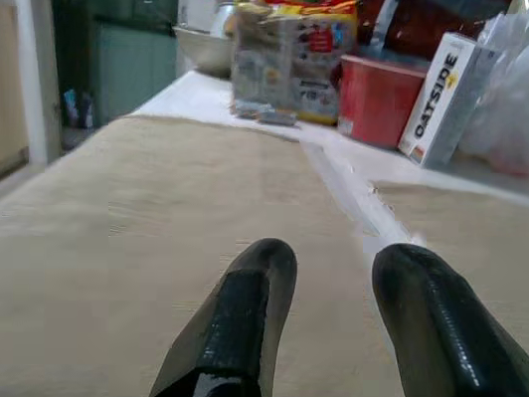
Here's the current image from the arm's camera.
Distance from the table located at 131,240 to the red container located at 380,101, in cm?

31.3 centimeters

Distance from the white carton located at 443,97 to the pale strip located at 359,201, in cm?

17.0 centimeters

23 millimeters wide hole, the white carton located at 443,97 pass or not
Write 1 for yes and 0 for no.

0

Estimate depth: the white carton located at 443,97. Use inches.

14.7 inches

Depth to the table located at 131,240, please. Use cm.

17.4 centimeters

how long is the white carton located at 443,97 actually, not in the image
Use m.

0.119 meters

